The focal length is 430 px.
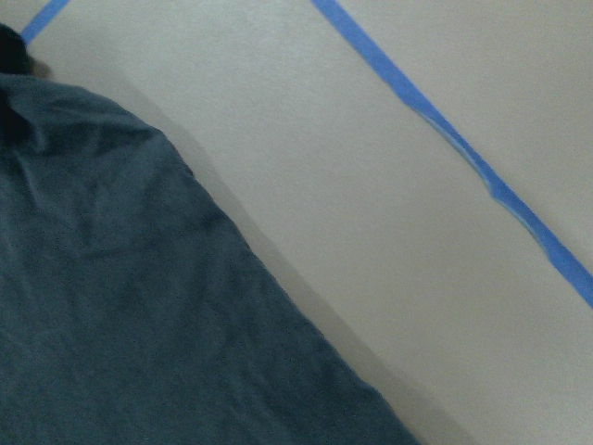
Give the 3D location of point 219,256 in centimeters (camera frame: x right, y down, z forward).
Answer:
(-4.3, 1.9, 23.2)

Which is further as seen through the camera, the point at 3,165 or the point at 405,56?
the point at 3,165

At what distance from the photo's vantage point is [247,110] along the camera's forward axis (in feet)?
0.775

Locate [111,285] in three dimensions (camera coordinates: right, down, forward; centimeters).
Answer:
(-10.4, 3.6, 23.9)

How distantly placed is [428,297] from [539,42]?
0.445ft

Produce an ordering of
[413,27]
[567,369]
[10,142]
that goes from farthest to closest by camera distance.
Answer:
[10,142] > [413,27] > [567,369]

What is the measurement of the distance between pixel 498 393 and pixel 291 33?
0.212 m

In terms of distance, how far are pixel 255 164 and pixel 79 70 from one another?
126 millimetres

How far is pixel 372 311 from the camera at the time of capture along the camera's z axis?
0.218 metres

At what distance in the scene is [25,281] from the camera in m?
0.247

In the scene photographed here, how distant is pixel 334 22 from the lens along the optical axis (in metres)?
0.229

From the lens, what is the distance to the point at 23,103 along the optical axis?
23.5 cm

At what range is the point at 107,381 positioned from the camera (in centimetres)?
23.6

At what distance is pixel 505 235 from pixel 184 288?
0.546 ft

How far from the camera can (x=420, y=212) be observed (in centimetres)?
21.5

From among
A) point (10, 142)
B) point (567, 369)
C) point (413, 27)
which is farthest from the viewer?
point (10, 142)

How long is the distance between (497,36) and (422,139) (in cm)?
6.2

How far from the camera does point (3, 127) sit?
0.237m

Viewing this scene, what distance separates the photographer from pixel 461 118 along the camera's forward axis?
0.700 ft

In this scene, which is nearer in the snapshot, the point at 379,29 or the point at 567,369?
the point at 567,369

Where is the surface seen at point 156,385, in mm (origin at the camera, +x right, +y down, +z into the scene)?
(-76, 89, 231)

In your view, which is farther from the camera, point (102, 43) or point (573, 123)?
point (102, 43)

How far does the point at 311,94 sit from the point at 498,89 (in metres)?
0.093
